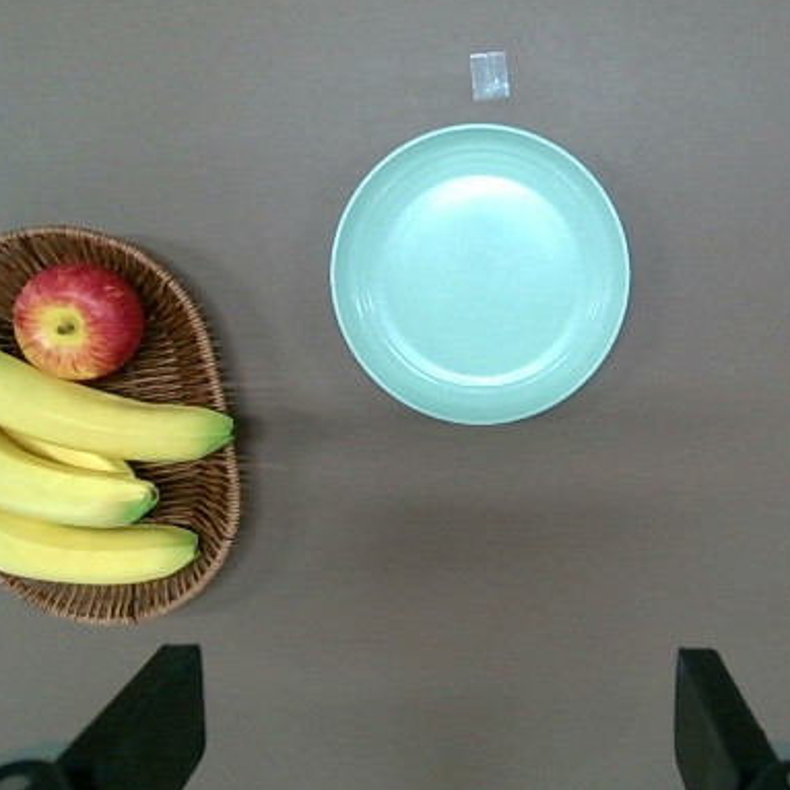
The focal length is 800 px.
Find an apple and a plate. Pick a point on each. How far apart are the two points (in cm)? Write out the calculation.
Apple: pixel (81, 316), depth ≈ 49.7 cm
Plate: pixel (479, 254), depth ≈ 54.3 cm
Difference across the image ≈ 25.2 cm
Depth difference = 54.3 - 49.7 = 4.6 cm
Total distance = √(difference across the image² + depth difference²) = √(25.2² + 4.6²) = 25.6 cm
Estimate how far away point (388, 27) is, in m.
0.526
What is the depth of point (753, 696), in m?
0.603
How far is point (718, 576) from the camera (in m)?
0.587
